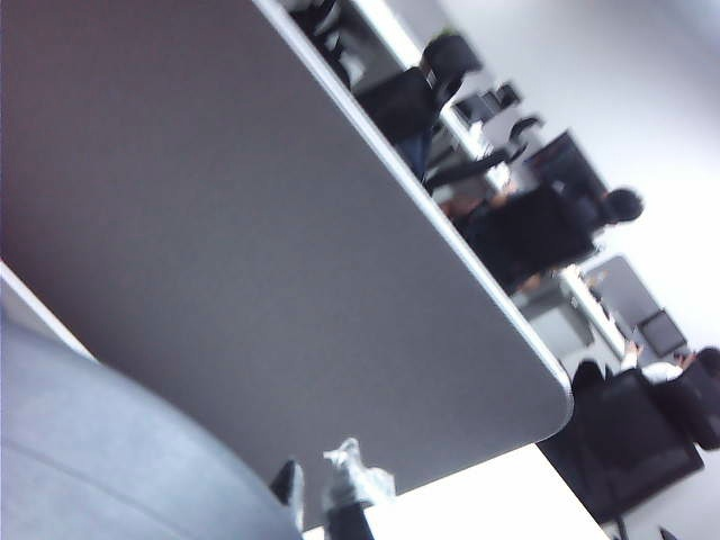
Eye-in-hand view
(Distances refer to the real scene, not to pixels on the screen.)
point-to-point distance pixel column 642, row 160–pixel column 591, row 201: 1.24 metres
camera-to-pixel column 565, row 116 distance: 3.73 metres
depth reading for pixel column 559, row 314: 3.73 metres
